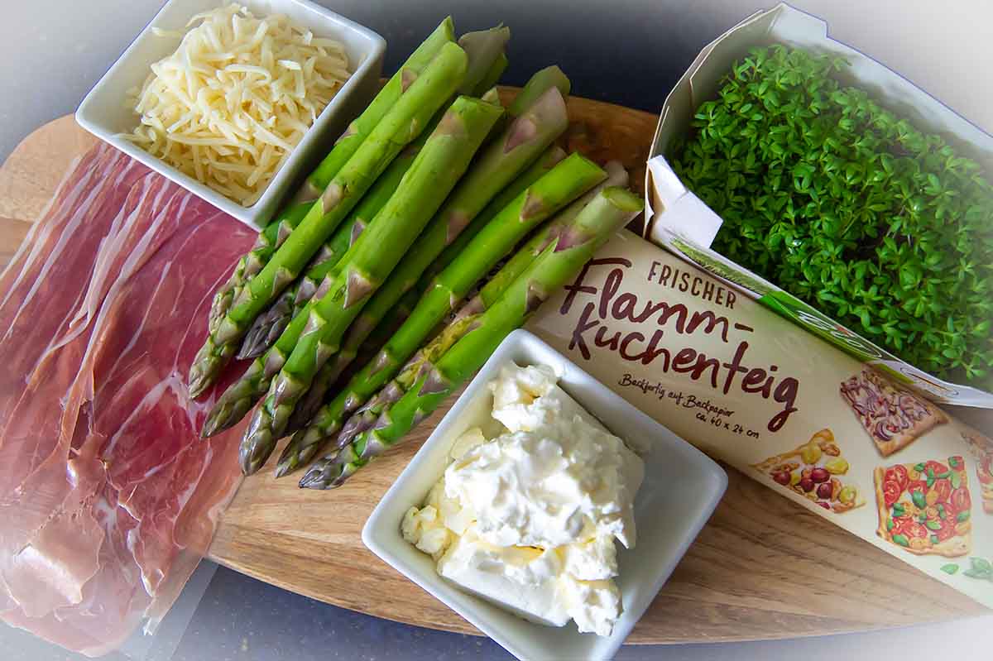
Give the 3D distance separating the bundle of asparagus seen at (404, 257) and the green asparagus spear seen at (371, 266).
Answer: 2.6cm.
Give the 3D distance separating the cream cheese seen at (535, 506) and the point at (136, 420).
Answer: 19.2cm.
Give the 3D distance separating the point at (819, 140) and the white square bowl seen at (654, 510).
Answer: 15.3cm.
